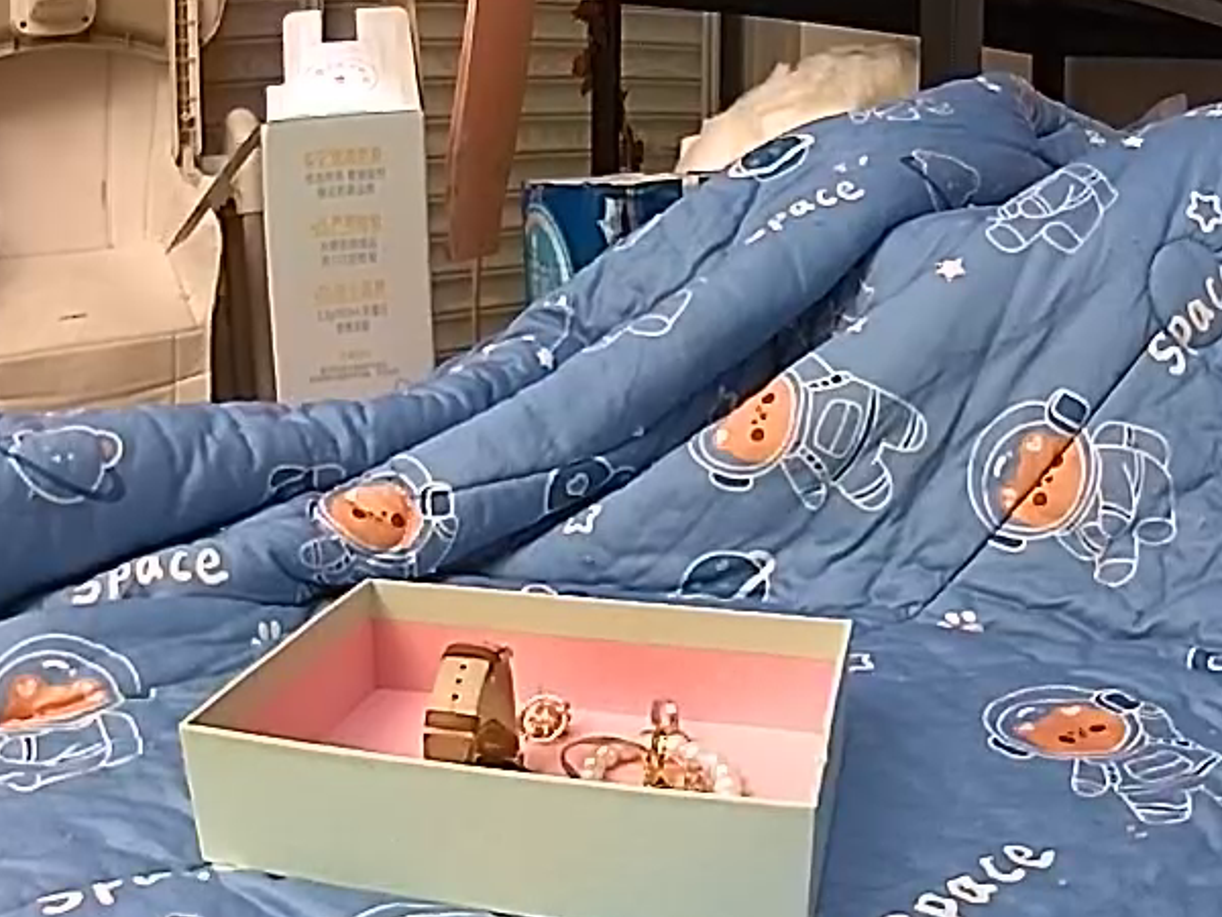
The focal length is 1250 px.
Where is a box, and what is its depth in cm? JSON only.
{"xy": [302, 754], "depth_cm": 35.5}
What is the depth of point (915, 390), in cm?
60.9
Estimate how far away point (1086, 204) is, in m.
0.619
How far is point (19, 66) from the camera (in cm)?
128.3
